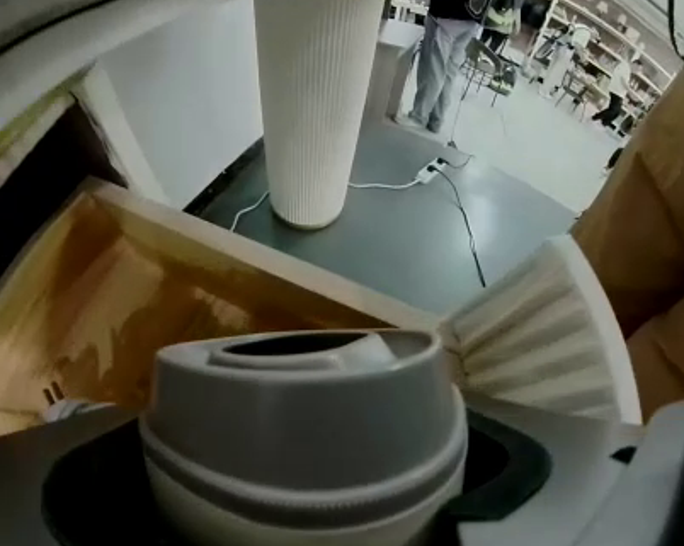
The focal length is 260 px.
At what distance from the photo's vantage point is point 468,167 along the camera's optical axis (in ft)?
3.78

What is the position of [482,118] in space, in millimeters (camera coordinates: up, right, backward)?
(1447, 1363, -2091)

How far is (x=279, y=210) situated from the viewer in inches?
31.38

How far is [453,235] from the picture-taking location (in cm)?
93.8

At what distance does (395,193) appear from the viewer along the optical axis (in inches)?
38.77

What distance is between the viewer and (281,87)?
453 millimetres

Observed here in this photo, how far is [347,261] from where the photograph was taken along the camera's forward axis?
81.6cm

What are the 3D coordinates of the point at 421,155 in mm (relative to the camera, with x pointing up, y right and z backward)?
(543, 377, -1122)

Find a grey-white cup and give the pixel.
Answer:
[305, 427]

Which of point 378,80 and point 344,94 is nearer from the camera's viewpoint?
point 344,94

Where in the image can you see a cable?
(460, 204)

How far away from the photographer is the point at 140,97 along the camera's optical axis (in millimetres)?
360

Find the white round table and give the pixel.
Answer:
(26, 21)

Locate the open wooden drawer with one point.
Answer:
(101, 318)

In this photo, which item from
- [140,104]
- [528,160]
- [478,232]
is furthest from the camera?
[528,160]

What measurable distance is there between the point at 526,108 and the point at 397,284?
3350 millimetres

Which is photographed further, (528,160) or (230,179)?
(528,160)

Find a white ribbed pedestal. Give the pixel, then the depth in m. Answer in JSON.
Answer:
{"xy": [317, 102], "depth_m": 0.481}

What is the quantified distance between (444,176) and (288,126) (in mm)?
809

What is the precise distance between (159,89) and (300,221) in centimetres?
54.2

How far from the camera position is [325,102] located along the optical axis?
486 mm

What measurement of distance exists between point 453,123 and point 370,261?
6.089 ft
